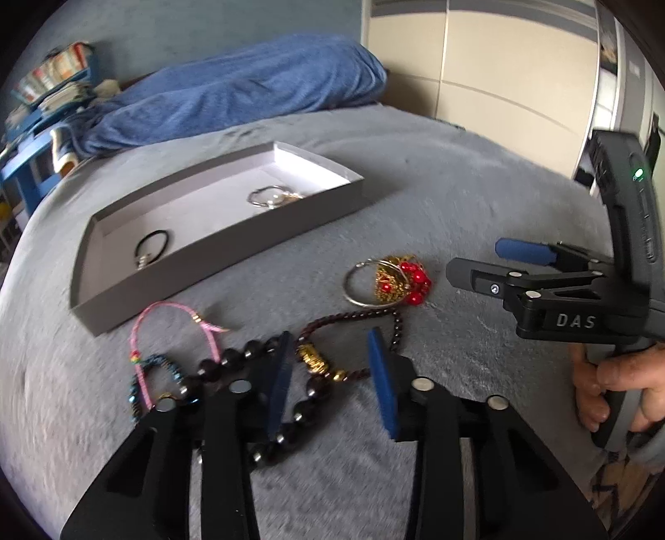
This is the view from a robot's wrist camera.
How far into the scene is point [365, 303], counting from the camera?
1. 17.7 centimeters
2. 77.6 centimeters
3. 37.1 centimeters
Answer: 1
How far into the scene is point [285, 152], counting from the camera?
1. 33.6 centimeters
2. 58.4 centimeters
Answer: 1
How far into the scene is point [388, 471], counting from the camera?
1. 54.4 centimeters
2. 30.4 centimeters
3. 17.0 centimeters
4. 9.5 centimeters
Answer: 4
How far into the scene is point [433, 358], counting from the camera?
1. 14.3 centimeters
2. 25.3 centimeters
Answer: 1
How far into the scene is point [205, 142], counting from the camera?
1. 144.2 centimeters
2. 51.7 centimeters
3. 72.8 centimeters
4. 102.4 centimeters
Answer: 2
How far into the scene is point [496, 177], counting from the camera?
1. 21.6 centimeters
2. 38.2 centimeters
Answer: 2
